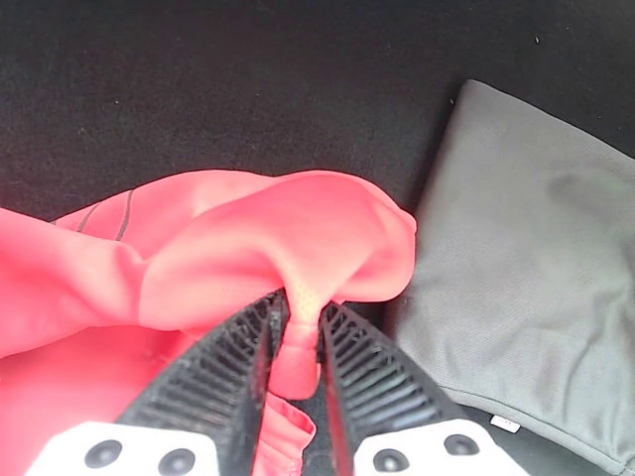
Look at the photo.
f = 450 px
From the camera, how far is the spot at x=460, y=136? Round it.
It's about 23 cm away.
Has the spot at x=326, y=126 got more than 41 cm of space between it and the camera?
no
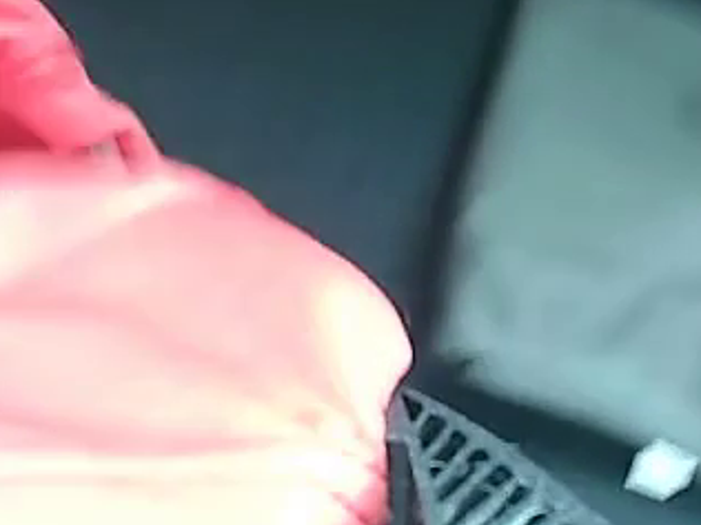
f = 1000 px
From the camera, how far is the spot at x=302, y=169? Round it.
It's about 32 cm away.
Has the spot at x=500, y=262 got more than 22 cm of space between it and the camera?
yes
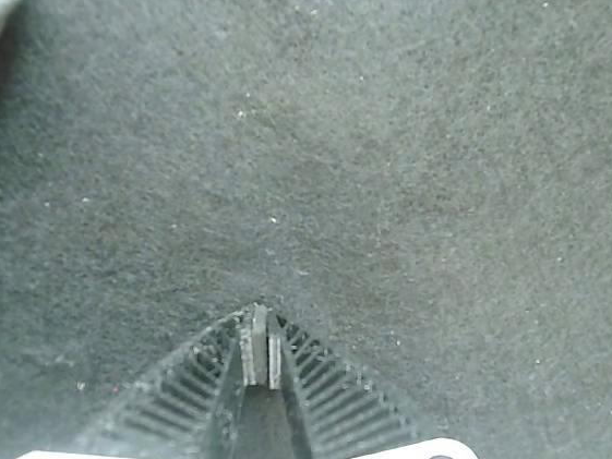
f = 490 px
From the camera, how far is the spot at x=11, y=166? Round it.
It's about 13 cm away.
Has the spot at x=162, y=276 got more than 10 cm of space between it and the camera?
yes
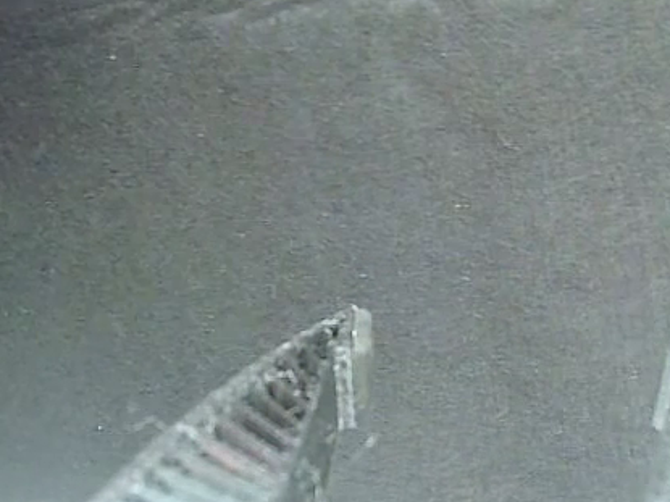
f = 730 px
From the camera, how far is the spot at x=275, y=113? Round it.
It's about 25 cm away.
Has the spot at x=328, y=313 got more than 10 cm of space between it and the camera?
yes
